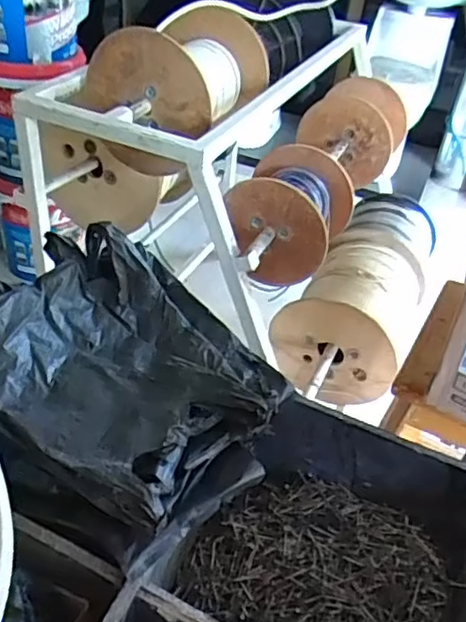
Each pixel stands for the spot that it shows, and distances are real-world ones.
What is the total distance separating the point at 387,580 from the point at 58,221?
1.488 metres

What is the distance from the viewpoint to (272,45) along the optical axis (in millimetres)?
1344

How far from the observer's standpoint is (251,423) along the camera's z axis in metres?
0.579

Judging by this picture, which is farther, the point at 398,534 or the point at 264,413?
the point at 398,534

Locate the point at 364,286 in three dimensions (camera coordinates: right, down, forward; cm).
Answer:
(30.7, -5.7, 142.2)

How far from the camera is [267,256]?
1.115 meters

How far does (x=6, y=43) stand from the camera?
156.0 centimetres

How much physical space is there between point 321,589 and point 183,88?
84.1cm

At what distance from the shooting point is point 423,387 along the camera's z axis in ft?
2.693

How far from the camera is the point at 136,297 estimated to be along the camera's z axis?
70.0 cm

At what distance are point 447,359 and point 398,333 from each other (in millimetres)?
749

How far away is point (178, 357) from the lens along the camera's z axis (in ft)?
2.138

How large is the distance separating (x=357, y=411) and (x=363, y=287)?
0.291m

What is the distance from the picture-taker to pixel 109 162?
51.32 inches

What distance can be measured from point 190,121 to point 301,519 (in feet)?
2.296

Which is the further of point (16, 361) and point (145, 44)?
point (145, 44)

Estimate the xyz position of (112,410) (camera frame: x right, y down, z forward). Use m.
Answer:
(-0.121, 0.099, 0.603)

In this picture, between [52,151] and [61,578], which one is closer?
[61,578]

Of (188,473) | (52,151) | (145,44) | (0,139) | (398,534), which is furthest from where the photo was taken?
(0,139)

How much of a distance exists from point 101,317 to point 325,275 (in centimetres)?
87.3

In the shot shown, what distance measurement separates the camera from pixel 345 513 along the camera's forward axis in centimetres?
74.6

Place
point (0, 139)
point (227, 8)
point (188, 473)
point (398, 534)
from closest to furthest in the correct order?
point (188, 473), point (398, 534), point (227, 8), point (0, 139)

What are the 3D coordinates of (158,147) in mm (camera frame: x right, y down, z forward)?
(-119, -259, 949)
